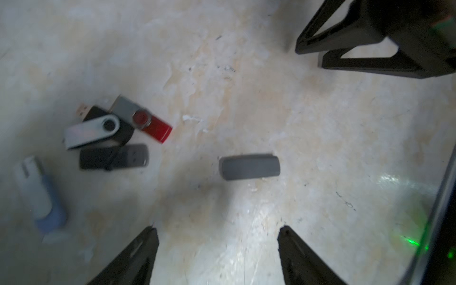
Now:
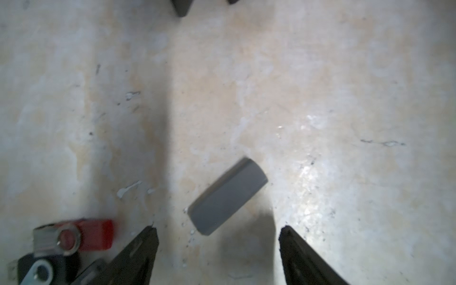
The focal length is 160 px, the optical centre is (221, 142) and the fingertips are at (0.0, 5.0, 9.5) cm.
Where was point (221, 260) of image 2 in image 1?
[222, 201]
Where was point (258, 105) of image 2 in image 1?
[296, 131]
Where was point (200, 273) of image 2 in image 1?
[204, 200]
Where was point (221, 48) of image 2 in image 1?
[294, 86]
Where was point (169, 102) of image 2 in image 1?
[249, 90]
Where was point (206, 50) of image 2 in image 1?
[286, 80]
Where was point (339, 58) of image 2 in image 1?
[349, 141]
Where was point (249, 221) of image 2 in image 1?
[252, 191]
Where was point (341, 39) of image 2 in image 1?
[356, 133]
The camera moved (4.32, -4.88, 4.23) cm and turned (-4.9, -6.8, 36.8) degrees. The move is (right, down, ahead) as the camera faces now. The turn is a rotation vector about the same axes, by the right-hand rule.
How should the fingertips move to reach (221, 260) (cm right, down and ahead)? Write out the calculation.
Same point in image 1: (222, 201)
Lens distortion: small
Without the rotation = (222, 201) rotated by (4.9, 6.8, -36.8) degrees = (270, 170)
Disparity in y = 170 - 260 = -90 px
Pixels from centre = 170 - 142 = 28 px
Depth = (focal length * move down - pixels from centre * move ahead) / disparity = (160 * (-4.88) - 28 * 4.23) / (-90) = (-780.8 - 118.44) / (-90) = -899.24 / (-90) = 10.0 cm
Right of the camera ~ 0.0 cm
Down from the camera ~ 6.9 cm
Offset = (right, down, depth) - fingertips = (0.0, 6.9, 10.0) - (0.0, 5.0, 9.5) = (0.0, 1.9, 0.5) cm
Would closing now pinch that exact spot? no
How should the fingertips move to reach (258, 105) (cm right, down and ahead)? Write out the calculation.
Same point in image 1: (296, 131)
Lens distortion: small
Without the rotation = (296, 131) rotated by (4.9, 6.8, -36.8) degrees = (293, 64)
Disparity in y = 64 - 105 = -41 px
Pixels from centre = 64 - 142 = -78 px
Depth = (focal length * move down - pixels from centre * move ahead) / disparity = (160 * (-4.88) - (-78) * 4.23) / (-41) = (-780.8 - (-329.94)) / (-41) = -450.86 / (-41) = 11.0 cm
Right of the camera ~ 2.5 cm
Down from the camera ~ -2.4 cm
Offset = (right, down, depth) - fingertips = (2.5, -2.4, 11.0) - (0.0, 5.0, 9.5) = (2.5, -7.4, 1.5) cm
Would closing now pinch that exact spot? no
